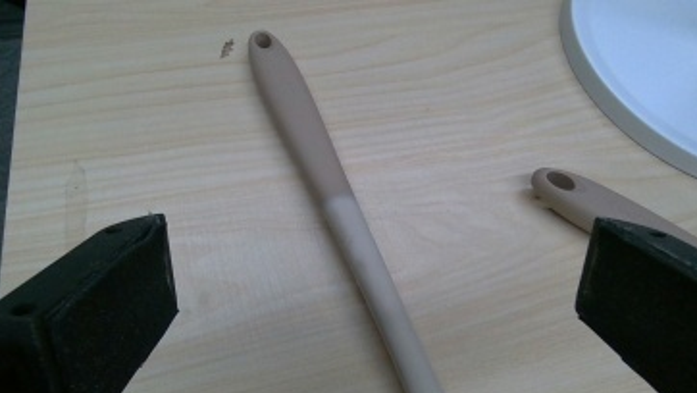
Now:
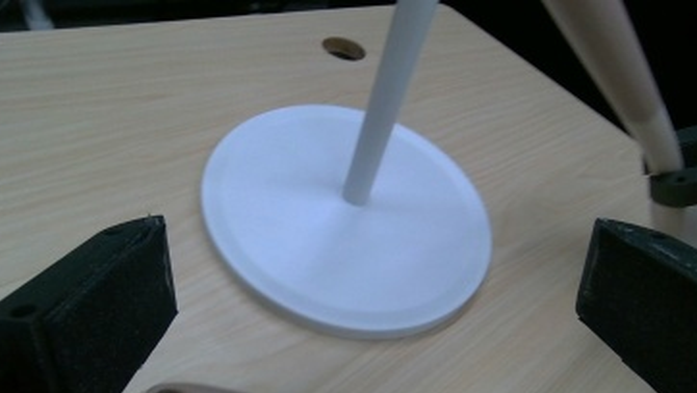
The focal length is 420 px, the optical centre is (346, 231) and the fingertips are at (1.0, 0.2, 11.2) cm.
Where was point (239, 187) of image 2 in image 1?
[614, 22]
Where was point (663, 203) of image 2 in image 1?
out of view
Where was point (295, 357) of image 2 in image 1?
[661, 188]
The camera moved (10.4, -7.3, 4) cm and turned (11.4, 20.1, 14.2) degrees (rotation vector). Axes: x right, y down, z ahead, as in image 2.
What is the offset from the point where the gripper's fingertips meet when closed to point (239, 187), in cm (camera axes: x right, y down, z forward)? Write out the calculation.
Match in image 1: (614, 22)
Lens distortion: small
Without the rotation = (614, 22) rotated by (-11.4, -20.1, -14.2) degrees = (391, 104)
Parallax in x = 391 - 239 = 152 px
Pixels from centre = 391 - 346 = 45 px
Depth = (focal length · move right - pixels from centre · move ahead) / parallax = (420 · 10.4 - 45 · 4) / 152 = (4368 - 180) / 152 = 4188 / 152 = 27.6 cm
Right of the camera = (x - centre x) · depth / focal length = (239 - 346) · 27.6 / 420 = -7.0 cm
Down from the camera = (y - centre y) · depth / focal length = (187 - 231) · 27.6 / 420 = -2.9 cm
Offset = (right, down, depth) - fingertips = (-7.0, -2.9, 27.6) - (1.0, 0.2, 11.2) = (-8.0, -3.1, 16.4) cm
Between the fingers? no
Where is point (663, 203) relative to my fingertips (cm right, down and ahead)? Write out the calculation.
Match in image 1: out of view, so can't triangulate
Depth by eye ≈ 19.4 cm
Right of the camera ≈ 14.8 cm
Down from the camera ≈ -1.3 cm
Offset = (right, down, depth) - fingertips = (14.8, -1.3, 19.4) - (1.0, 0.2, 11.2) = (13.8, -1.5, 8.2) cm
Between the fingers? no
